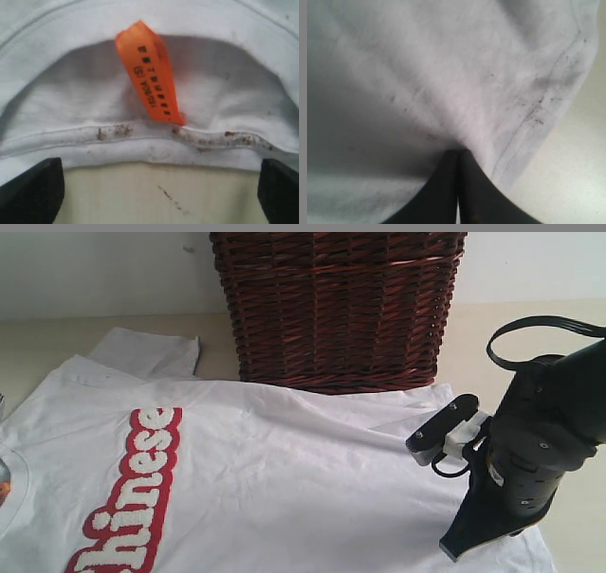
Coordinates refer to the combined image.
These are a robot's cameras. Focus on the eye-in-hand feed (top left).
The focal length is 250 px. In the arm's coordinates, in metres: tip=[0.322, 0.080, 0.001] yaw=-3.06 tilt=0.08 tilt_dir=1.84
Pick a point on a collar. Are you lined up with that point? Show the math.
Collar: pixel (151, 141)
Going straight down, the gripper lands at: (163, 157)
Offset right in the picture: about -0.006 m
Offset up in the picture: about 0.012 m
Picture right, in the arm's axes = (cos(yaw), sin(yaw)) = (cos(-3.06), sin(-3.06)) = (-0.997, -0.082)
Picture up, in the arm's axes = (-sin(yaw), cos(yaw)) = (0.082, -0.997)
Move = offset right * picture right + offset up * picture up = -0.006 * (-0.997, -0.082) + 0.012 * (0.082, -0.997) = (0.007, -0.011) m
Target = tip + move = (0.322, 0.080) + (0.007, -0.011) = (0.329, 0.069) m
Distance to move = sqrt(0.007^2 + (-0.011)^2) = 0.013 m
Lined up (within 0.02 m)? 0.013 < 0.02, so yes
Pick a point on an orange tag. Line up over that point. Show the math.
Orange tag: pixel (151, 75)
Going straight down, the gripper lands at: (163, 157)
Offset right in the picture: about -0.005 m
Offset up in the picture: about 0.050 m
Picture right, in the arm's axes = (cos(yaw), sin(yaw)) = (cos(-3.06), sin(-3.06)) = (-0.997, -0.082)
Picture up, in the arm's axes = (-sin(yaw), cos(yaw)) = (0.082, -0.997)
Move = offset right * picture right + offset up * picture up = -0.005 * (-0.997, -0.082) + 0.050 * (0.082, -0.997) = (0.009, -0.049) m
Target = tip + move = (0.322, 0.080) + (0.009, -0.049) = (0.331, 0.031) m
Distance to move = sqrt(0.009^2 + (-0.049)^2) = 0.050 m
Lined up already (within 0.02 m)? 0.050 >= 0.02, so no
